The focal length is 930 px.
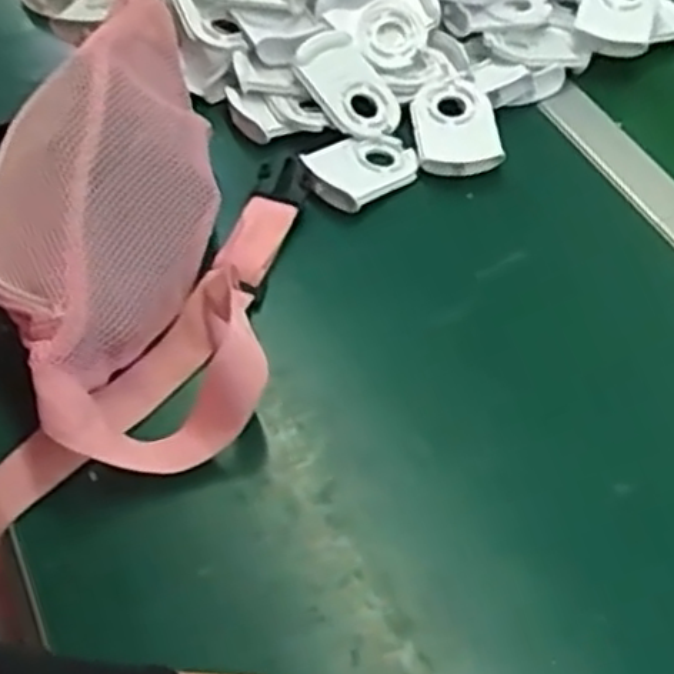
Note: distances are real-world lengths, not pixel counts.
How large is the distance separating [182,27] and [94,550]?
0.41 metres

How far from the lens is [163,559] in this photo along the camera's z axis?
0.45m

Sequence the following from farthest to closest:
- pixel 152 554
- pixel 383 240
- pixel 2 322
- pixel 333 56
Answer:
pixel 333 56 → pixel 383 240 → pixel 2 322 → pixel 152 554

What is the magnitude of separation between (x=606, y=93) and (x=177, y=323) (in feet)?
1.49

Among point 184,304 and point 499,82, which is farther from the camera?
point 499,82

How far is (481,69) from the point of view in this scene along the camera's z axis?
0.71 metres

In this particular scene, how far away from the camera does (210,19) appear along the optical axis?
682 mm

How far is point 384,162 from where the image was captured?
2.156ft

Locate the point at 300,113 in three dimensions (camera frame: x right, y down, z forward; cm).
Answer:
(-2.6, -15.8, 66.4)

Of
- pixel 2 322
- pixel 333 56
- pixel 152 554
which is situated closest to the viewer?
pixel 152 554

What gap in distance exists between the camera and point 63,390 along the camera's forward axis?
1.465 feet

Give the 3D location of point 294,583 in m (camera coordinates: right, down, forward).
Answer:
(-0.020, 0.120, 0.446)

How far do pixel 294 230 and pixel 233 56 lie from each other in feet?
0.53

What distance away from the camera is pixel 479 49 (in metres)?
0.73

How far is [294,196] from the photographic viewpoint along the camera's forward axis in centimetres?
61.6

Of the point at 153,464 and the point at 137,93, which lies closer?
the point at 153,464

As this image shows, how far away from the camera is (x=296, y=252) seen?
23.37 inches

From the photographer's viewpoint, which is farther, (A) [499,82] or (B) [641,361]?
(A) [499,82]

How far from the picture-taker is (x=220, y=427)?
0.48 m

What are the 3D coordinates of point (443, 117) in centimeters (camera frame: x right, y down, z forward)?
(7.6, -15.6, 66.7)

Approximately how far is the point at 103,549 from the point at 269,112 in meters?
0.34

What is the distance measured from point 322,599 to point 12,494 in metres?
0.16
